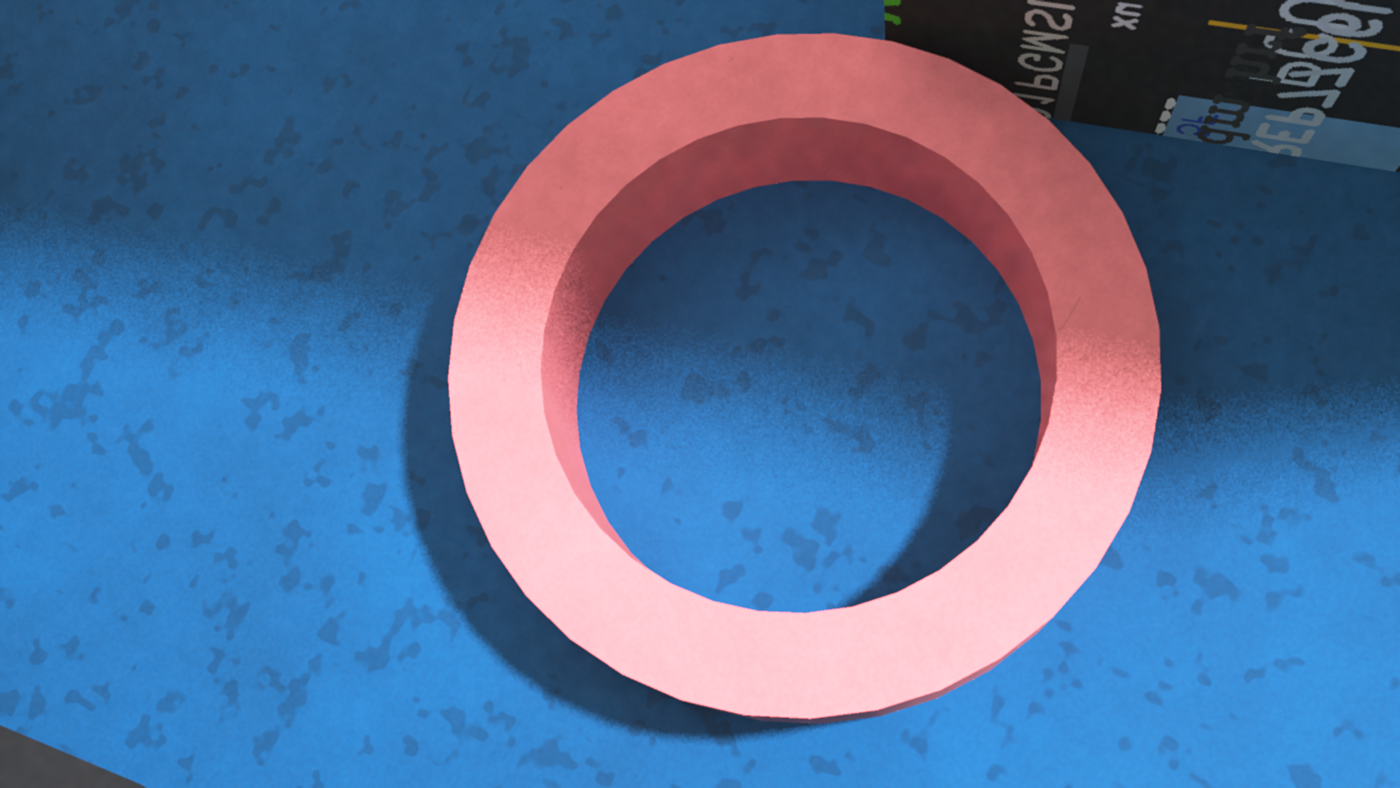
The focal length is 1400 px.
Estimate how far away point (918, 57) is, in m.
0.215
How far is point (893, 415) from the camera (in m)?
0.226
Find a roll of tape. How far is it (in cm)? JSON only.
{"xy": [733, 147], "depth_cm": 22.3}
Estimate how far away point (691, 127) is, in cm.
21.8
